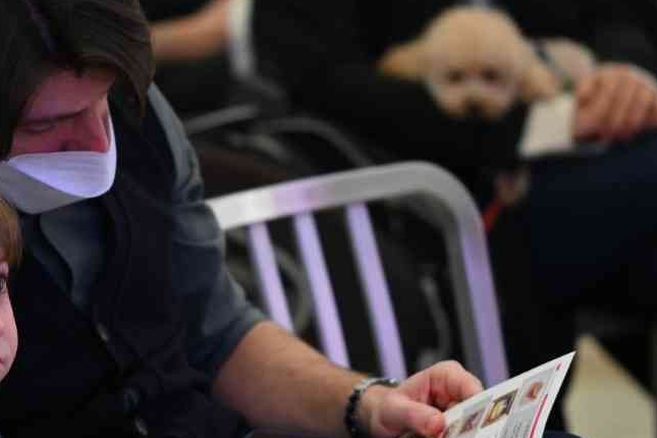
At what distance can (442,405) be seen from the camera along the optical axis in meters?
3.95

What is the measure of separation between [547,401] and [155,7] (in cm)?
517

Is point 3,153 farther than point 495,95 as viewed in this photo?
No

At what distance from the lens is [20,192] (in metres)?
3.63

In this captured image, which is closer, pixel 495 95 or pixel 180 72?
pixel 495 95

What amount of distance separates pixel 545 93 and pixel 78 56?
3.33 metres

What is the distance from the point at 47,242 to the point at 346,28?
295 centimetres

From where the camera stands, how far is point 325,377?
403cm

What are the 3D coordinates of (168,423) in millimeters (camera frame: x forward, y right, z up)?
(3912, -143, -183)

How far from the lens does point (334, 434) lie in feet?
13.2

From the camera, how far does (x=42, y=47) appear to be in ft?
11.3

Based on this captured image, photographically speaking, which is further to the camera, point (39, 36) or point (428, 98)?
point (428, 98)

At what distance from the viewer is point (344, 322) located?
6.09 meters

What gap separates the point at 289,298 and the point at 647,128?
1.99ft

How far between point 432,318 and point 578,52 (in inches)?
31.4

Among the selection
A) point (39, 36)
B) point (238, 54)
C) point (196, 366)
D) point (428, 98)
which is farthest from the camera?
point (238, 54)

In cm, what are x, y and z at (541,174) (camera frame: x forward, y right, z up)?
(669, 32, 7)

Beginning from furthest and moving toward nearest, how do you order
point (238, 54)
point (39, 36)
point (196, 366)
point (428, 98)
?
point (238, 54) → point (428, 98) → point (196, 366) → point (39, 36)

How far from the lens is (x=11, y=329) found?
10.7ft

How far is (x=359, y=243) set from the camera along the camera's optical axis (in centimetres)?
475

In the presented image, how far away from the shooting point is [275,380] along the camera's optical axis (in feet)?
13.4

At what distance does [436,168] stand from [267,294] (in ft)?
0.76

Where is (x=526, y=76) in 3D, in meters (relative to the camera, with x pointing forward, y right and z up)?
(6.70, 0.30, 0.22)
